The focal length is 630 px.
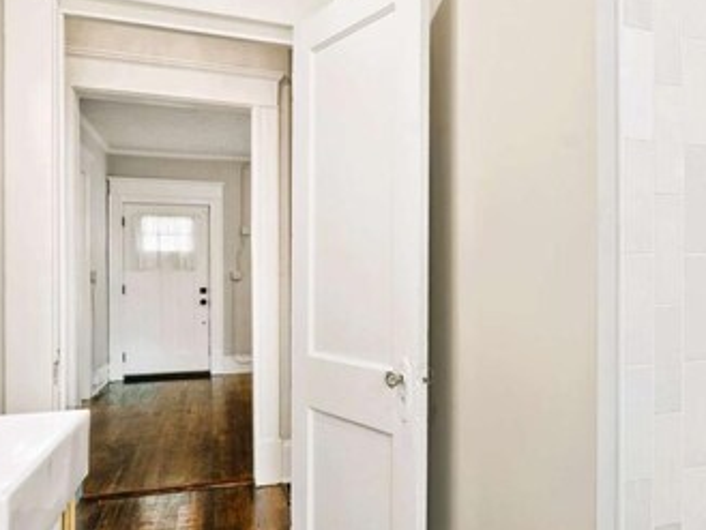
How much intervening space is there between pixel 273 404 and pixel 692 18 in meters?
3.04

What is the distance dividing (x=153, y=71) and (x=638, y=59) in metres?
2.85

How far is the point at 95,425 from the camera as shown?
17.1ft

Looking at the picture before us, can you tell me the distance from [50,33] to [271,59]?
4.29 feet

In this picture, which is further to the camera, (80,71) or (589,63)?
(80,71)

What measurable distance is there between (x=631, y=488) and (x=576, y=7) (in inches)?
34.5

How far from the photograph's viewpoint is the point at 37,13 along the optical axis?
2420mm

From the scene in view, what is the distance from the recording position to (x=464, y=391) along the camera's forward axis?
5.55 ft

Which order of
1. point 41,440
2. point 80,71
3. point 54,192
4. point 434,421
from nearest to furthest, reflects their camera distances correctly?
point 41,440 → point 434,421 → point 54,192 → point 80,71

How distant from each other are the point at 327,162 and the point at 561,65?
1.09 metres

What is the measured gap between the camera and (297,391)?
2.32 meters

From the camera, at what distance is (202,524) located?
10.2 feet

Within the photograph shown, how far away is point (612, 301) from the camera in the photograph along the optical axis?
1.00 metres

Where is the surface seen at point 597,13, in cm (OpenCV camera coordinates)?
(42, -43, 105)

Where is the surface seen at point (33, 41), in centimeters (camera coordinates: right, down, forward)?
(-102, -73, 241)

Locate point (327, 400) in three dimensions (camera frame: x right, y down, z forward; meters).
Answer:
(-0.07, 0.45, 2.11)

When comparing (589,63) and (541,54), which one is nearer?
(589,63)

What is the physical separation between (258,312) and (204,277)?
4224 millimetres

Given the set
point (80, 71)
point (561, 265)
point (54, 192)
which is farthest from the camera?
point (80, 71)

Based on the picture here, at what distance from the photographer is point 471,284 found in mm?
1658

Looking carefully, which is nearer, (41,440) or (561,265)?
(561,265)

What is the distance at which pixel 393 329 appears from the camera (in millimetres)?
1799

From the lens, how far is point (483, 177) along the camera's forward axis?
1.59 meters
